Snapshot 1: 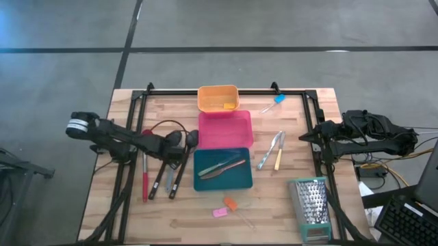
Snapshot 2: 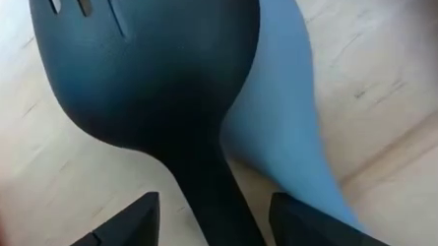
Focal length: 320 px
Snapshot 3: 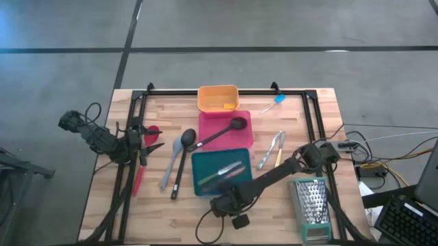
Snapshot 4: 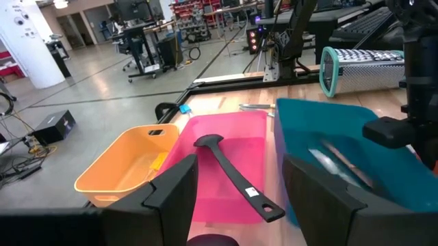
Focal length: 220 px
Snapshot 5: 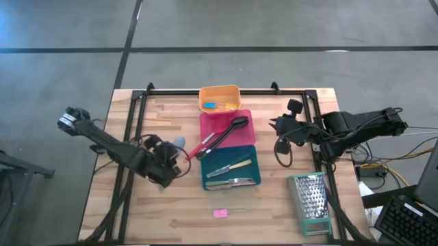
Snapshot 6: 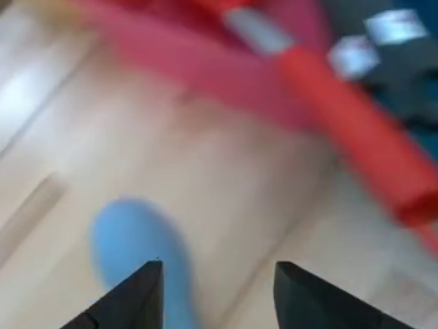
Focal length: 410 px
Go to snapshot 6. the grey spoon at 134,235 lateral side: Left.
